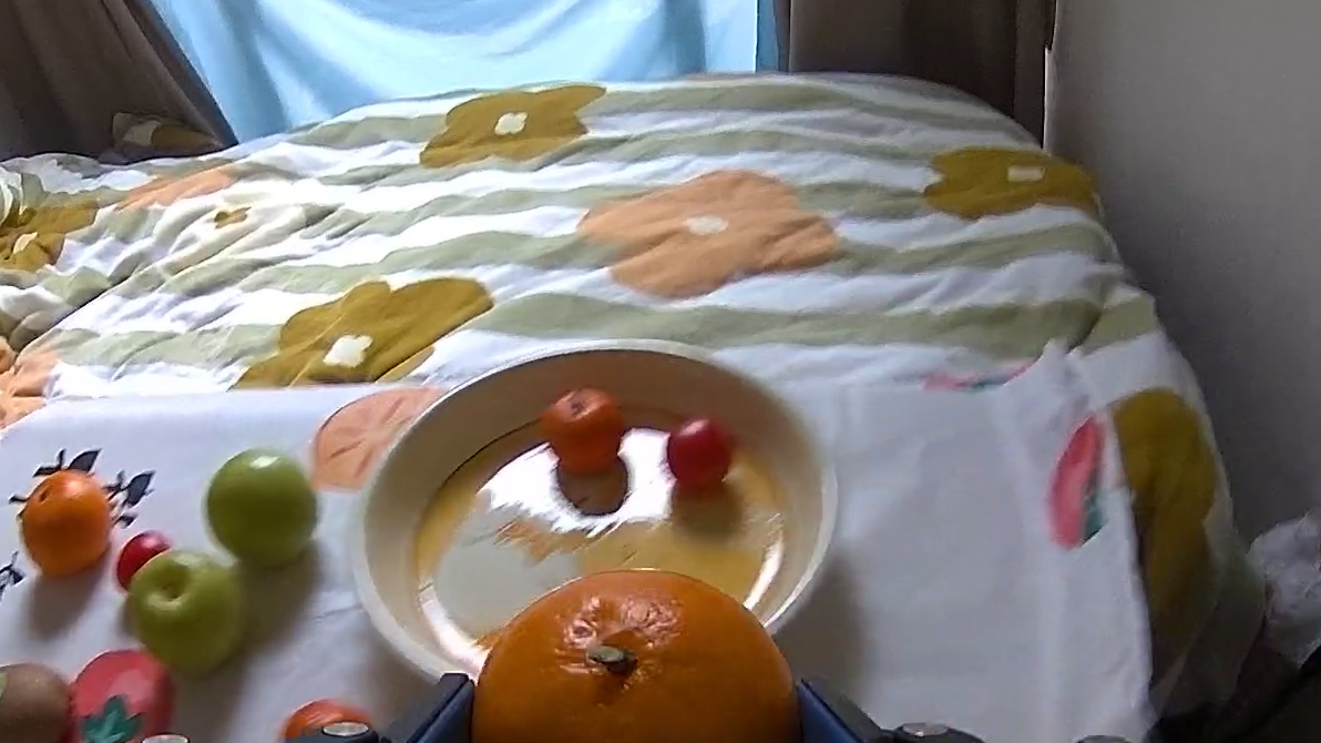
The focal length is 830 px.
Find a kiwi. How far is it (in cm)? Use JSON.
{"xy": [17, 711], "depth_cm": 28.1}
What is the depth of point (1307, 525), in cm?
60.6
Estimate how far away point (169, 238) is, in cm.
107.7
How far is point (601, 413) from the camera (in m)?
0.366
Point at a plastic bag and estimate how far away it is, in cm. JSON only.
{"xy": [1316, 566], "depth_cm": 57.5}
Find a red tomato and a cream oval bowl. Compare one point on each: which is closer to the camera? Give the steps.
Red tomato: at (700, 450), depth ~ 35.2 cm
Cream oval bowl: at (472, 456), depth ~ 39.3 cm
Compare the depths: 35.2 < 39.3
Closer to the camera: red tomato
